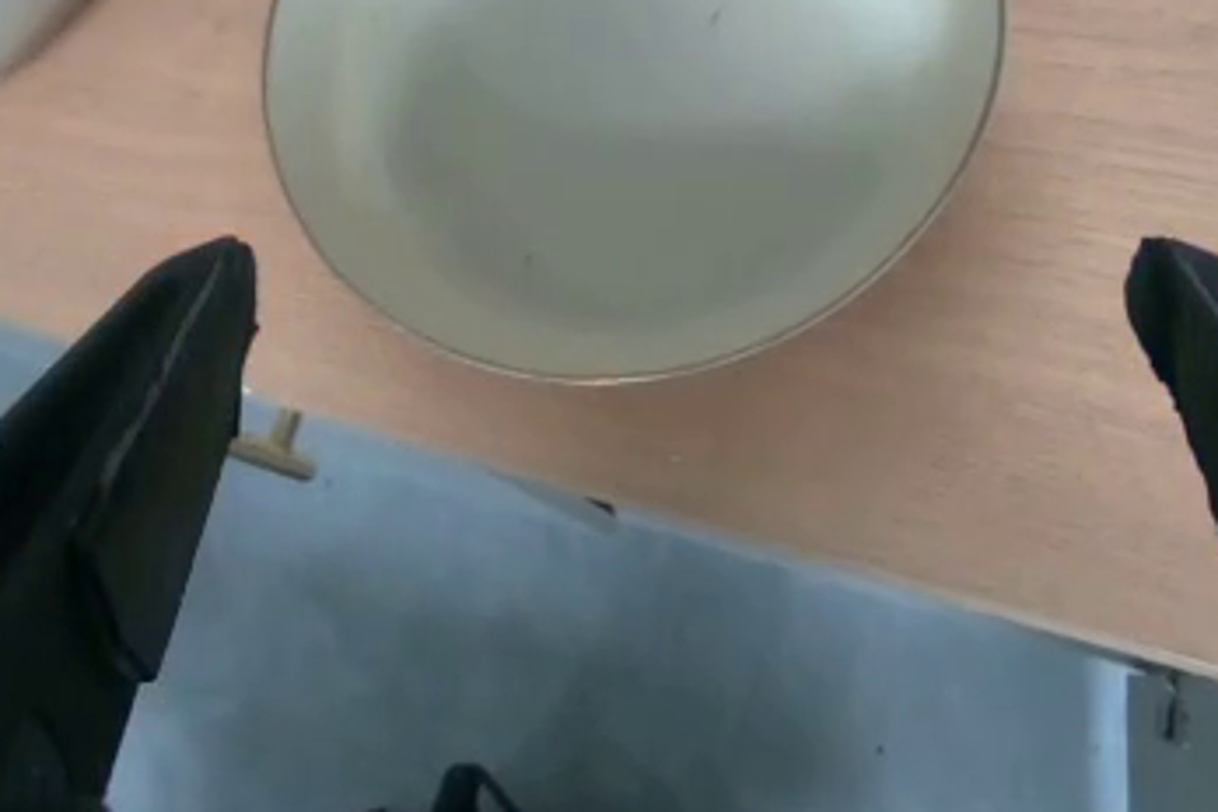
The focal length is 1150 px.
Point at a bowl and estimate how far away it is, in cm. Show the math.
Pixel: (631, 71)
Edge pixels: (267, 49), (999, 49)
Span in pixels = 999 - 267 = 732 px
Real span ≈ 14.7 cm
Distance from the camera = focal length · real span / span in pixels = 1150 · 14.7 / 732 = 23.1 cm
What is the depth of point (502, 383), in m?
0.227
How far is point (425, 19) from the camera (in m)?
0.258
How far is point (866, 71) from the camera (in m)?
0.239
